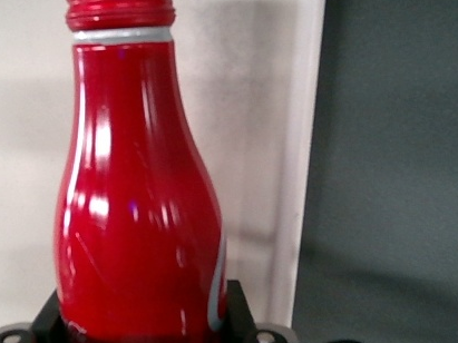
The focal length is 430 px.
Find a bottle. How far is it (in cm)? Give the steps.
Location: (140, 246)
Edge pixels: (61, 185), (212, 185)
Apparent span = 212 - 61 = 151 px
Real span: about 4.1 cm
Depth = focal length * real span / apparent span = 430 * 4.1 / 151 = 11.7 cm
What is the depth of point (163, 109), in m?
0.111
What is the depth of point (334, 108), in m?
0.161
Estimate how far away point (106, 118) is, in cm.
10.9
